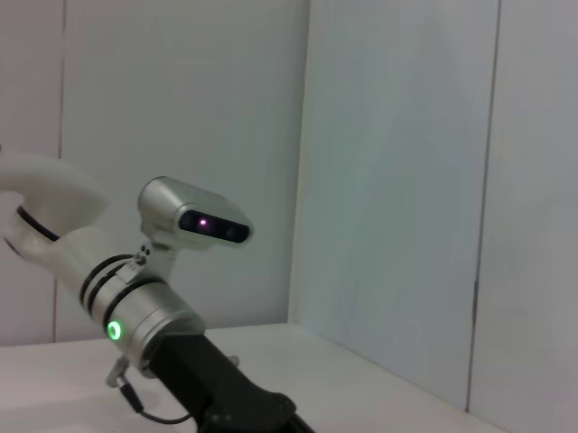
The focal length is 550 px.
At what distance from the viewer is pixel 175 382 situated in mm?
373

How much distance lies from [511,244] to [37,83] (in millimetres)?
631

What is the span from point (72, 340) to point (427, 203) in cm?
53.3

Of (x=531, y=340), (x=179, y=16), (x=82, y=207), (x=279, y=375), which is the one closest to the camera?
(x=82, y=207)

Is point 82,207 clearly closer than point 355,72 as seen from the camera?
Yes

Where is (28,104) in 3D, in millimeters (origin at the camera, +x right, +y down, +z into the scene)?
(-355, -152, 736)

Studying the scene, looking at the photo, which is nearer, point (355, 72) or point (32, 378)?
point (32, 378)

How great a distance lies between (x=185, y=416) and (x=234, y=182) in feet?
1.40

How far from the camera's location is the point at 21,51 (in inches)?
28.55

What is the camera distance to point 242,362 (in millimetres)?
741

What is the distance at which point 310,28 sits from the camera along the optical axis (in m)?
0.94

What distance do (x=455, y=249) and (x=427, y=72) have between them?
23.2 cm

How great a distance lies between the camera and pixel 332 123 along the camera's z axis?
0.88 m

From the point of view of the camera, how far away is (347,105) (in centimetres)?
85.0

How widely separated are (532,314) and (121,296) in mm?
410

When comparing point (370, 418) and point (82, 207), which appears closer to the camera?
point (82, 207)

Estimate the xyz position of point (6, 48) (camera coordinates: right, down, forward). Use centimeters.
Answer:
(-37.4, -22.1, 71.6)

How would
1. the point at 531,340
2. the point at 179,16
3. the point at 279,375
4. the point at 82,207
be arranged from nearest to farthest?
the point at 82,207, the point at 531,340, the point at 279,375, the point at 179,16

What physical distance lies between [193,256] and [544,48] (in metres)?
0.57

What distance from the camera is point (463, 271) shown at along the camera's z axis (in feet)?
2.13

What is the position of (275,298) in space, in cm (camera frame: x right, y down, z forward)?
(-3.5, 14.0, 95.6)

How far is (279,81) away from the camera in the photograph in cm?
92.1

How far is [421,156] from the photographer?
0.71 metres
